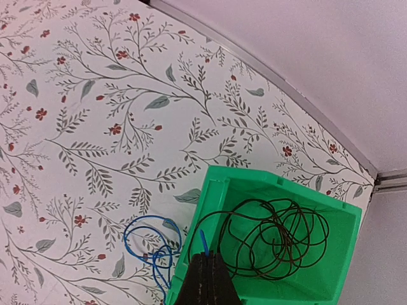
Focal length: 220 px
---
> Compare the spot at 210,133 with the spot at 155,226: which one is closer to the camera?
the spot at 155,226
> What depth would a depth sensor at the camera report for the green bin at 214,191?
21 centimetres
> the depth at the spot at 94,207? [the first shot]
21 centimetres
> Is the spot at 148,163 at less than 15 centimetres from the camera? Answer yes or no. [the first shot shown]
no
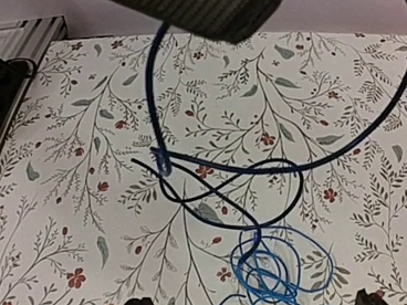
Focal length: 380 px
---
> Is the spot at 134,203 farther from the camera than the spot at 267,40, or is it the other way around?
the spot at 267,40
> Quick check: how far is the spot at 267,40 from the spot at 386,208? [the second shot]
28 centimetres
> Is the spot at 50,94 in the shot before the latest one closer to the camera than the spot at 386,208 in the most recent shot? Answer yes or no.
yes
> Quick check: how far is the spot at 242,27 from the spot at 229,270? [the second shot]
28 centimetres
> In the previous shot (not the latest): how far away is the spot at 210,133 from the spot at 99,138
13 centimetres
